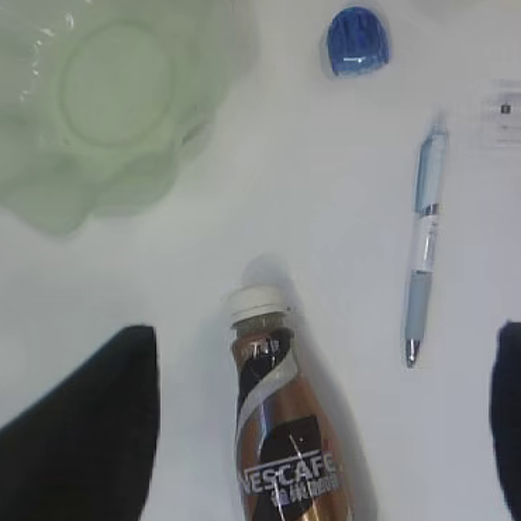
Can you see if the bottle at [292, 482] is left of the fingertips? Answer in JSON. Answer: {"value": true}
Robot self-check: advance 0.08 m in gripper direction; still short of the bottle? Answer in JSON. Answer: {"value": true}
